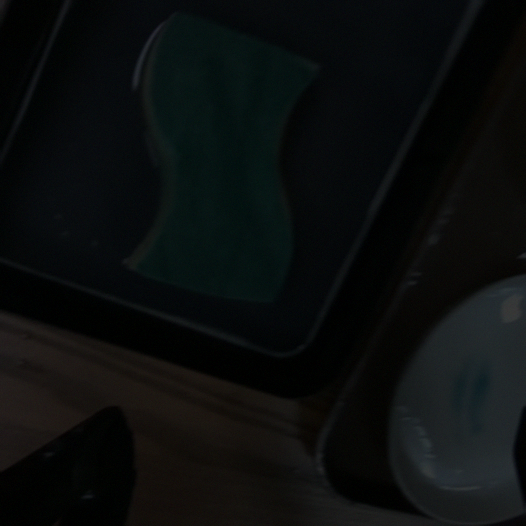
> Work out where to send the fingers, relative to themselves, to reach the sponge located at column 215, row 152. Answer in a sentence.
The hand-frame displacement from the fingertips to the sponge located at column 215, row 152 is 5.0 cm left, 2.3 cm up and 14.6 cm forward.
